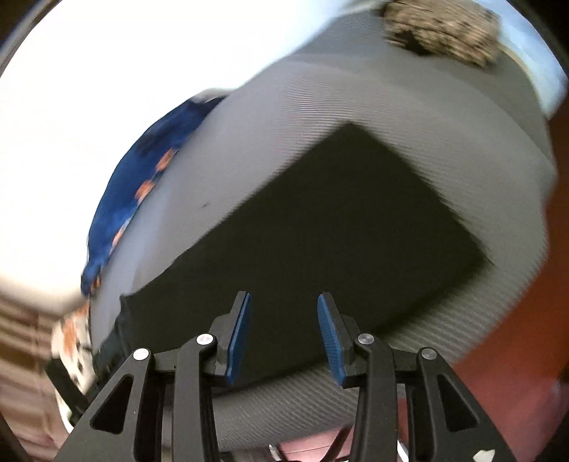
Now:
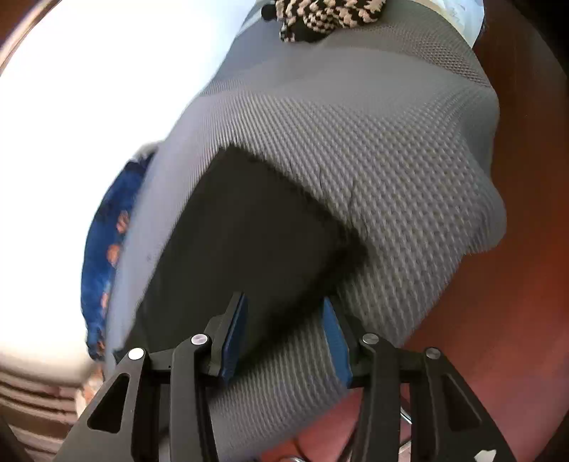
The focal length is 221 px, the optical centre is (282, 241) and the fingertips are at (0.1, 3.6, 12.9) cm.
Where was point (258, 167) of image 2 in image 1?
[388, 155]
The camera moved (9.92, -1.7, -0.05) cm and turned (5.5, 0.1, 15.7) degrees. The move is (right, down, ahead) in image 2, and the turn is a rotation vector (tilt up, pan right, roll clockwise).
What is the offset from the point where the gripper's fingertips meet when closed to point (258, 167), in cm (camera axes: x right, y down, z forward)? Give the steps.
Match in image 1: (388, 155)
Lens distortion: too large to triangulate
Depth: about 16.9 cm
Right of the camera: about -1.9 cm
Down from the camera: about -5.9 cm
Offset = (right, down, depth) - fingertips = (-1.9, -5.9, 16.9) - (0.1, 3.6, 12.9) = (-2.0, -9.5, 4.0) cm
If I closed now, would that point be between the fingertips? no
